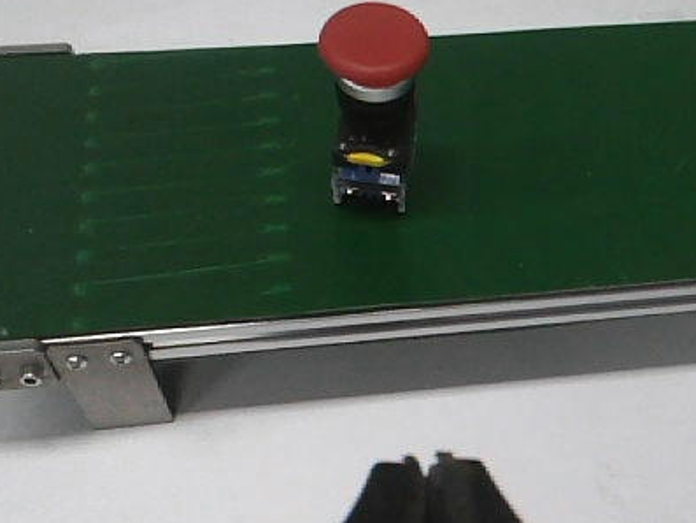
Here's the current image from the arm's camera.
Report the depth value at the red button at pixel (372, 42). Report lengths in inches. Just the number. 11.5
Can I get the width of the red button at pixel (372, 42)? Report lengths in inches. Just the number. 1.4
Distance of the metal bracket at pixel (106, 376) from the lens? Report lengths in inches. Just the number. 13.0
